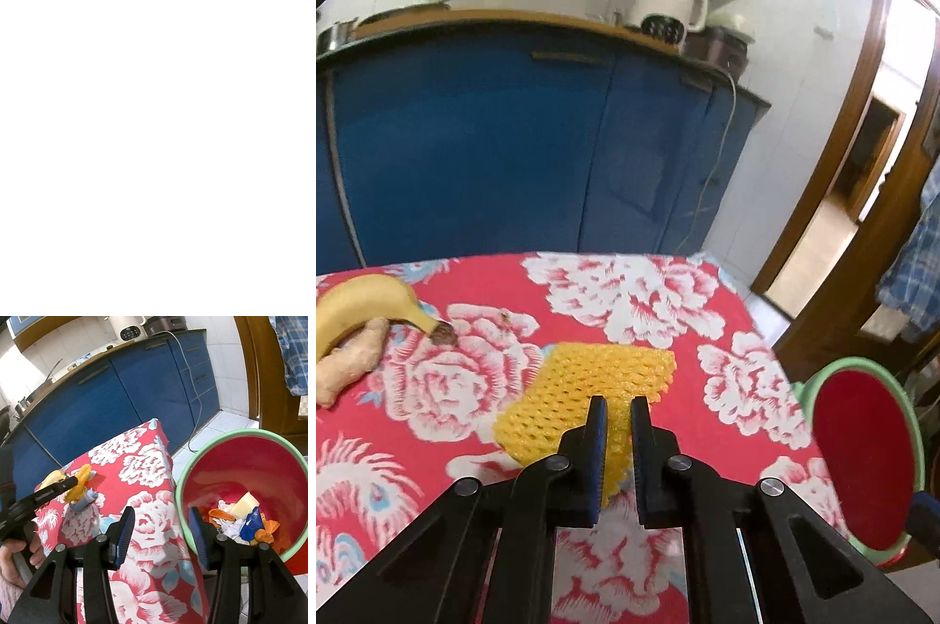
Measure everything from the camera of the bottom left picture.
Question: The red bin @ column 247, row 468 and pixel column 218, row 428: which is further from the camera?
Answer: Pixel column 218, row 428.

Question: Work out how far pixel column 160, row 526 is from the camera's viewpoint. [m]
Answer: ~0.180m.

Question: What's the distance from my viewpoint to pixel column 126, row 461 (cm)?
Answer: ~29.7cm.

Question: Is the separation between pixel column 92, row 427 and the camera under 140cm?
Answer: Yes.

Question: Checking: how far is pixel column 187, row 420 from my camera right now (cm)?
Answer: ~96.7cm.

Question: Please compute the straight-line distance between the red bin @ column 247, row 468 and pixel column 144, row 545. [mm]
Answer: ~272mm.

